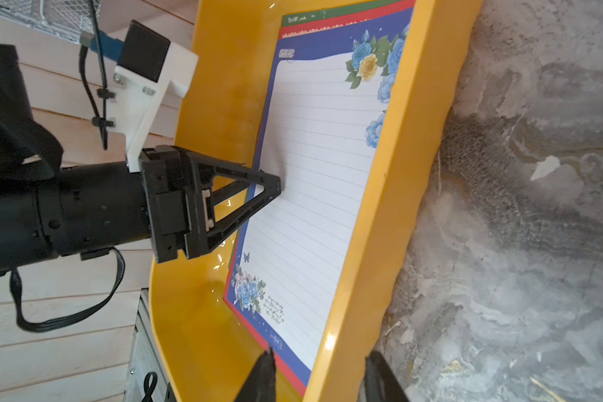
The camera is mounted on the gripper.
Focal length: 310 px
Work out how far the gripper fingertips are from the paper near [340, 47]. Use cm.
Answer:
20.9 cm
